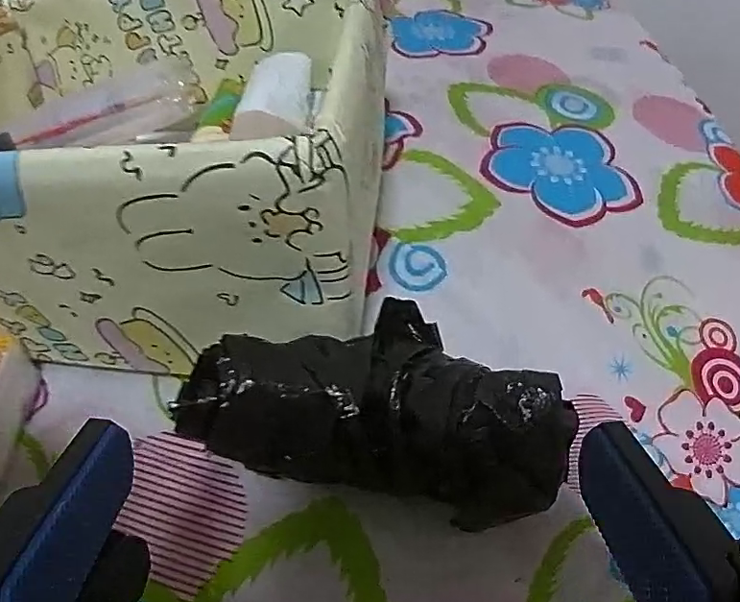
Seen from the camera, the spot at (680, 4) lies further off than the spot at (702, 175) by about 29.6 cm.
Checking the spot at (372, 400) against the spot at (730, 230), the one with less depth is the spot at (372, 400).
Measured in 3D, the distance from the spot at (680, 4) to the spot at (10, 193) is 71.9 cm.
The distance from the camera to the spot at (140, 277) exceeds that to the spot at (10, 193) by 2.3 cm.
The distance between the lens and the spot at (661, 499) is 8.3 cm.
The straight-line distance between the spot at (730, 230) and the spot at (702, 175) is 4.4 cm.
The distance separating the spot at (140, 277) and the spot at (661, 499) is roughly 13.8 cm.
